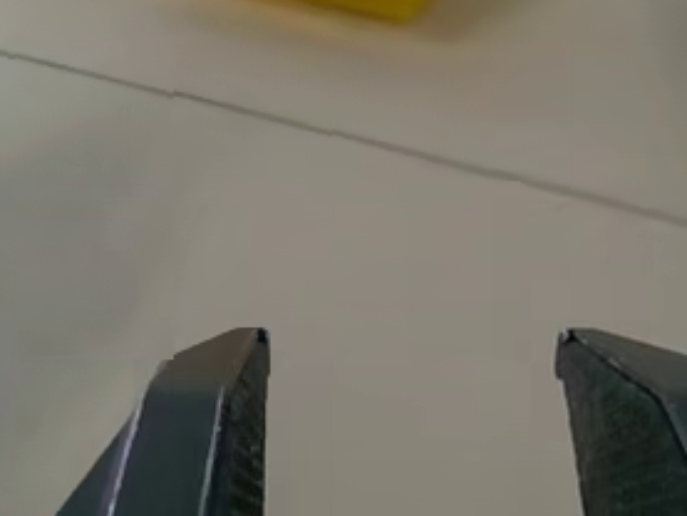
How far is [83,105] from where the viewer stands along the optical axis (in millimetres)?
312

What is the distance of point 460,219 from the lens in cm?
26.9

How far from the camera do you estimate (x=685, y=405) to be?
0.245ft

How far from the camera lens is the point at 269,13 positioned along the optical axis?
371mm

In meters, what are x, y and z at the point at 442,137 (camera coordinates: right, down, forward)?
(0.030, -0.036, 0.304)

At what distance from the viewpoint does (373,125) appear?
30.7cm

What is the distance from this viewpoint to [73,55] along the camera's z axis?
0.338 meters

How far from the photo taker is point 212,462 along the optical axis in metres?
0.069

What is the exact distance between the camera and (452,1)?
0.387 metres

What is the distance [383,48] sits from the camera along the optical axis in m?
0.354
